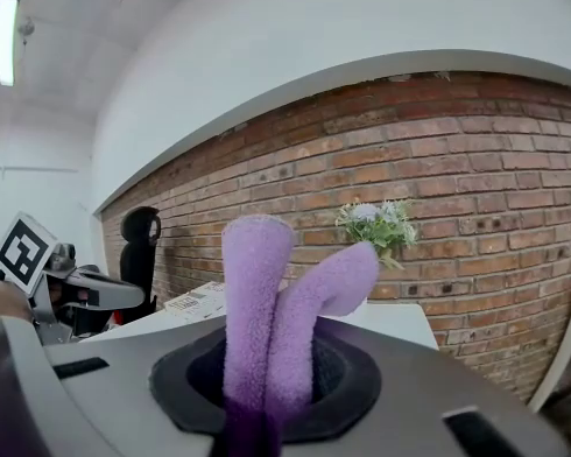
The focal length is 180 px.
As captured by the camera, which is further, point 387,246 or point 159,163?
point 159,163

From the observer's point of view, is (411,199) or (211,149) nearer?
(411,199)

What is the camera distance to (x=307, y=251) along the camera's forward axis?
59.2 centimetres

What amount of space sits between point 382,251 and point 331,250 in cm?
18.2

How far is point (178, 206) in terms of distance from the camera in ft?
2.90

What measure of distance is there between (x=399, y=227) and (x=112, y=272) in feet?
10.02

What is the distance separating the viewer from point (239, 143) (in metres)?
0.68

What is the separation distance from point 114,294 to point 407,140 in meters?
0.72

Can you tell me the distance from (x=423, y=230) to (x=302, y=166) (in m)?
0.42

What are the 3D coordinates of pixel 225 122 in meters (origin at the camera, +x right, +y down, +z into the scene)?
(-0.226, -0.408, 0.592)

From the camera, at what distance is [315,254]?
582 millimetres

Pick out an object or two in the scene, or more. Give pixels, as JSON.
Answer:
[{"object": "cloth", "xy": [274, 311]}]

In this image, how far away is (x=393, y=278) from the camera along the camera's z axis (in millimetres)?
484

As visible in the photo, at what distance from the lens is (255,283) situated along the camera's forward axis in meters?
0.07

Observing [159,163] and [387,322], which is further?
[159,163]

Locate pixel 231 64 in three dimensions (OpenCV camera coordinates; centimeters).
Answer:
(-19.1, -61.4, 49.3)

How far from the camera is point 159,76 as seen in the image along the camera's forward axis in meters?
0.72

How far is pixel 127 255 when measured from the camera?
516 mm
